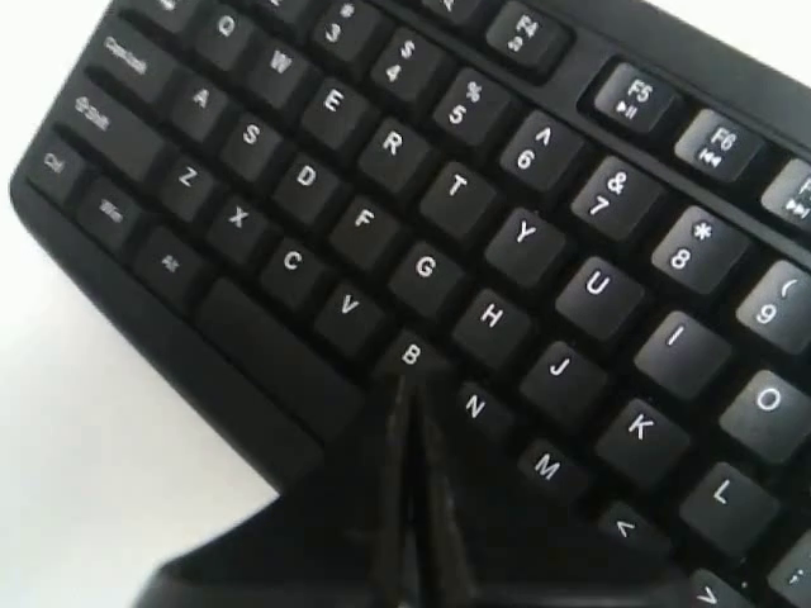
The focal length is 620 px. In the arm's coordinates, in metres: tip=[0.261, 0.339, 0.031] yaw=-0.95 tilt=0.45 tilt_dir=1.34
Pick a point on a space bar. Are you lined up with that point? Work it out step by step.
Space bar: at (273, 348)
Spot straight below the gripper: (441, 423)
Gap right in the image ≈ -0.045 m
Gap up in the image ≈ 0.015 m
Image right, in the arm's axes = (cos(yaw), sin(yaw)) = (cos(-0.95), sin(-0.95)) = (0.582, -0.813)
Image up, in the arm's axes = (-sin(yaw), cos(yaw)) = (0.813, 0.582)
Move = gap right × image right + gap up × image up = -0.045 × (0.582, -0.813) + 0.015 × (0.813, 0.582) = (-0.014, 0.045) m
Goal = tip + move = (0.261, 0.339) + (-0.014, 0.045) = (0.247, 0.384) m
Length of the move = √((-0.014)² + 0.045²) = 0.047 m
Lined up (within 0.02 m)? 0.047 ≥ 0.02, so no
